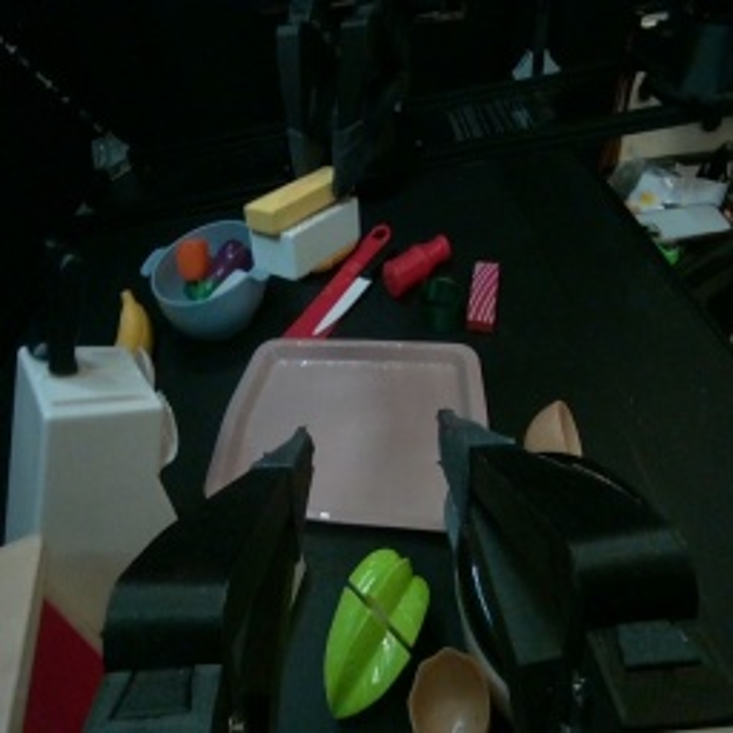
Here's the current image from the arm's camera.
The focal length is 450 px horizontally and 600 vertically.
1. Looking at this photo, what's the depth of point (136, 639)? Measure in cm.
Roughly 6.8 centimeters.
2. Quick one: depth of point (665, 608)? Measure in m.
Roughly 0.071 meters.
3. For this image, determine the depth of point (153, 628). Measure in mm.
Roughly 69 millimeters.
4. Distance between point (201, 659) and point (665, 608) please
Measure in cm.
Roughly 7.4 centimeters.
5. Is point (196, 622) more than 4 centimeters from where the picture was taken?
Yes.
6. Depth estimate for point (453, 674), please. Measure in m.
Roughly 0.270 meters.
